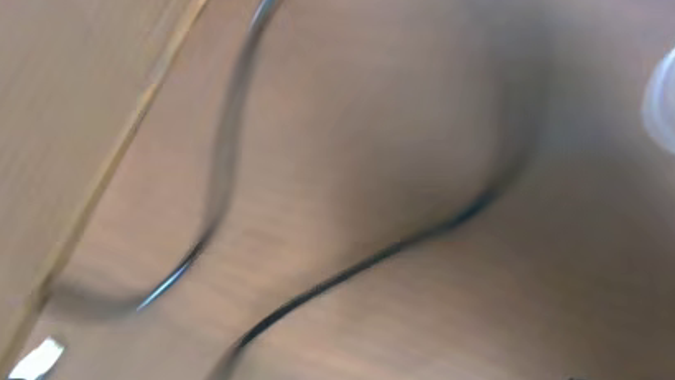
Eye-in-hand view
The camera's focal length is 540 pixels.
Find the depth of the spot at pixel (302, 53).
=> About 34.5 cm.
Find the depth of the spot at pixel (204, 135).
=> About 33.5 cm.
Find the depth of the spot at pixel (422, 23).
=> About 33.4 cm.
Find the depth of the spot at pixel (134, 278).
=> About 30.5 cm.
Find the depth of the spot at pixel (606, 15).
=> About 30.9 cm.
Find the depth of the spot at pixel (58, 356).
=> About 29.5 cm.
